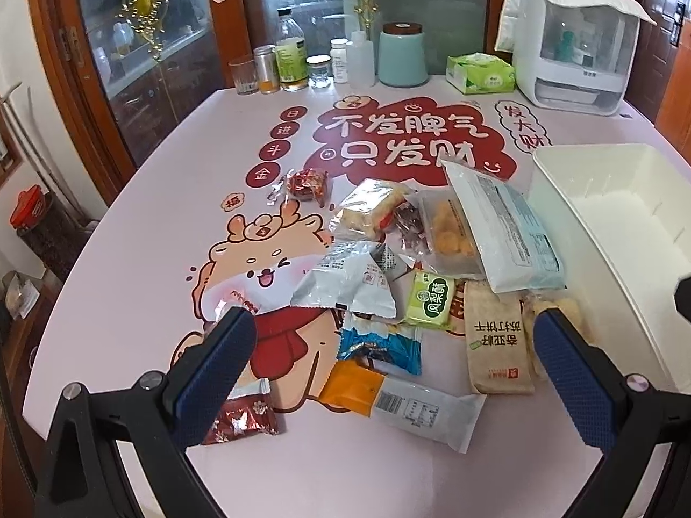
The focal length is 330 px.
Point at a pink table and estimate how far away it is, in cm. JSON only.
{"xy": [372, 476], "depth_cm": 20.1}
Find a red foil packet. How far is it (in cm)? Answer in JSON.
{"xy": [243, 415], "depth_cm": 22.5}
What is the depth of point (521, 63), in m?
0.622
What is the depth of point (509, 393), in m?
0.243
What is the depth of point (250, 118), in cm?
62.3
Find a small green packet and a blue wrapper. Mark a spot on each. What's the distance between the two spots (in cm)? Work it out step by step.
Small green packet: pixel (429, 300), depth ≈ 30.3 cm
Blue wrapper: pixel (380, 345), depth ≈ 25.7 cm
Difference across the image ≈ 5.2 cm
Depth difference = 30.3 - 25.7 = 4.6 cm
Total distance = √(difference across the image² + depth difference²) = √(5.2² + 4.6²) = 6.9 cm
